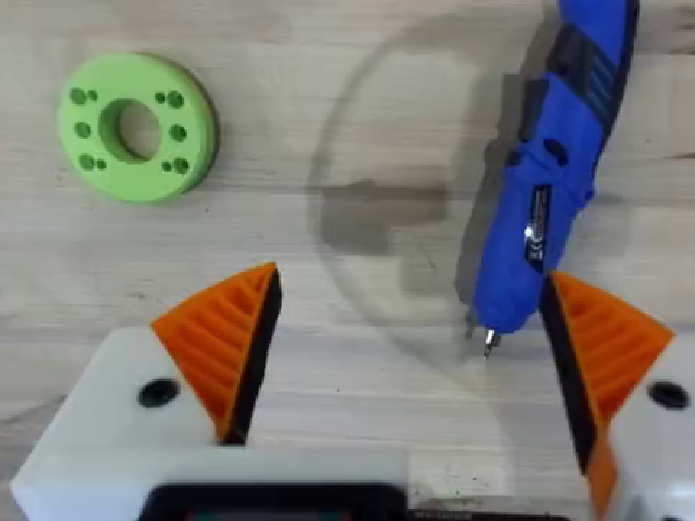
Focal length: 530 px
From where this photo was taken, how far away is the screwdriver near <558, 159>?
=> Maybe 282 millimeters.
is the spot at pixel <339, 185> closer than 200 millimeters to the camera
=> no
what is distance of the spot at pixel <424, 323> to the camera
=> Depth: 362 millimeters.
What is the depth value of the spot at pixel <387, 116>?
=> The camera is 324 millimeters from the spot at pixel <387, 116>.
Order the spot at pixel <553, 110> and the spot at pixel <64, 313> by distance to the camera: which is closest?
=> It looks like the spot at pixel <553, 110> is nearer.
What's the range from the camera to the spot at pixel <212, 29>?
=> Depth: 322 millimeters.
